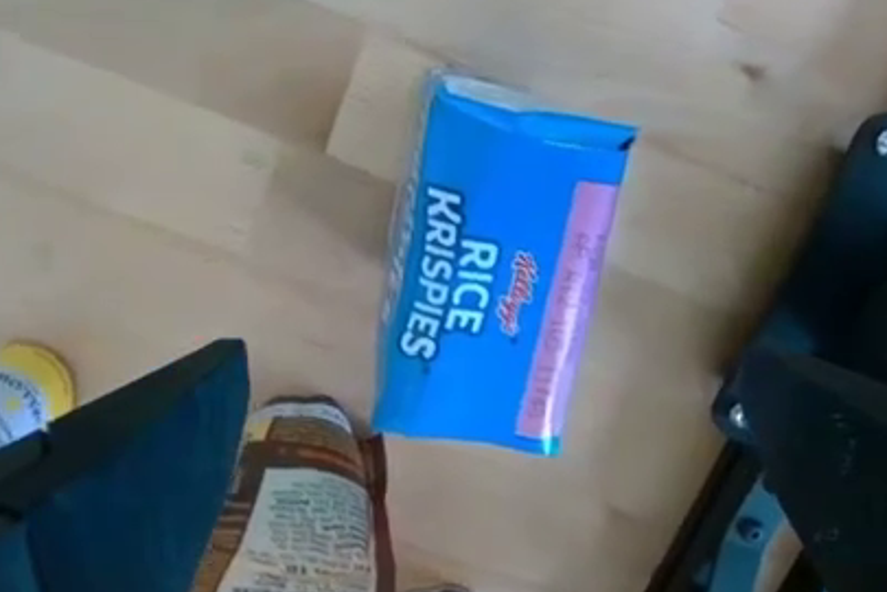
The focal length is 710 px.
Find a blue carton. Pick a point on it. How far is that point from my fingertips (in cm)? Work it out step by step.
Where the fingertips would meet: pixel (506, 373), depth ≈ 10.9 cm
Blue carton: pixel (507, 200), depth ≈ 13.2 cm
Forward = object depth - fingertip depth = 13.2 - 10.9 = 2.3 cm
Right of the fingertips ≈ 0.2 cm
Down from the fingertips ≈ -2.8 cm
Straight-line distance = √(forward² + right² + down²) = √(2.3² + 0.2² + (-2.8)²) = 3.6 cm
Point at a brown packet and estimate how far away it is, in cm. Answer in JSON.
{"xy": [296, 575], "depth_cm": 19.1}
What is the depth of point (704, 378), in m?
0.280
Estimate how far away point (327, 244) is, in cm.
26.3
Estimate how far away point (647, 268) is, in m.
0.268
